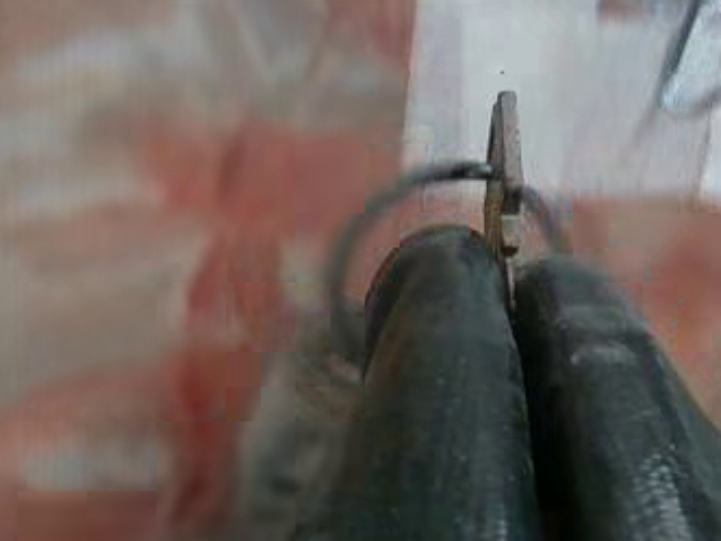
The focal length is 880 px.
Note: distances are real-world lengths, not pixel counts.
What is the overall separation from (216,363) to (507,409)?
0.086 m

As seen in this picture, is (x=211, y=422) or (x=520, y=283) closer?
(x=520, y=283)

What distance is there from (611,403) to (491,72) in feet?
0.291

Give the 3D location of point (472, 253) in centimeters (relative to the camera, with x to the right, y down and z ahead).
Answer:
(1.1, -0.2, 8.3)

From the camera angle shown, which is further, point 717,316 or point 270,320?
point 717,316

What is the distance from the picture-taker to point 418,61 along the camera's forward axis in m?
0.136

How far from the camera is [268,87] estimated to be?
0.127 m

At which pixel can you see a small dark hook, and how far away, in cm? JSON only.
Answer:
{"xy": [689, 18], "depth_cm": 15.3}

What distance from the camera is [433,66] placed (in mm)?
137

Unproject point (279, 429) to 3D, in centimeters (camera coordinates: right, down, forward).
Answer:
(-1.4, 2.7, 15.3)

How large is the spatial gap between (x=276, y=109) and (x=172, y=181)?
1.8 cm

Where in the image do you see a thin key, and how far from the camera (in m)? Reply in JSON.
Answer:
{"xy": [507, 172], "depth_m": 0.123}

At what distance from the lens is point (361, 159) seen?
0.138m

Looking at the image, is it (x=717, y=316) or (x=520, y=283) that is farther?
(x=717, y=316)

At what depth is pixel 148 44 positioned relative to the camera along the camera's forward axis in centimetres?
11.7

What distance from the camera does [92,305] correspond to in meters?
0.129

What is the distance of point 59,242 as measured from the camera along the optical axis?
12.3 centimetres

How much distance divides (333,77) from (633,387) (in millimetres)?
80

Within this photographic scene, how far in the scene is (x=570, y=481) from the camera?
0.200 ft
